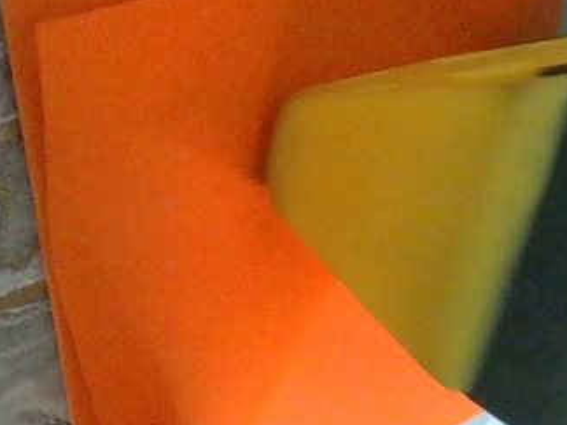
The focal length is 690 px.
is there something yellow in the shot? Yes, there's a yellow piece coming in from the right.
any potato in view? No, no potato.
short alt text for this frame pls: Yellow piece over flat orange material
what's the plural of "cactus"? Cacti or cactuses
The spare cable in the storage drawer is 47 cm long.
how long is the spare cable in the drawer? 47 cm
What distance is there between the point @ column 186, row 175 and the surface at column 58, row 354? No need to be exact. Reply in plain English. I get 3 centimetres.
